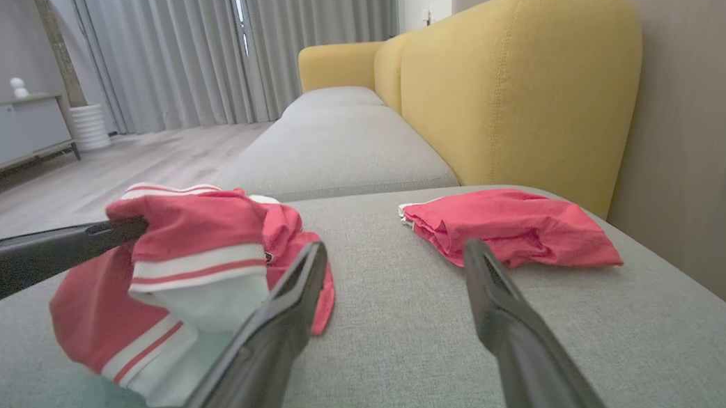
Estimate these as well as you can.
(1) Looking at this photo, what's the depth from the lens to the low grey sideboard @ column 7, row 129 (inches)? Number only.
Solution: 85.9
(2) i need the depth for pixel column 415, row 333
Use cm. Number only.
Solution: 25.9
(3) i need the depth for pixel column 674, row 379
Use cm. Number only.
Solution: 20.1
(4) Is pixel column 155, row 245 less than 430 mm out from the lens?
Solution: yes
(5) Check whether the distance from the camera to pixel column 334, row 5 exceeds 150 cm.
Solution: yes
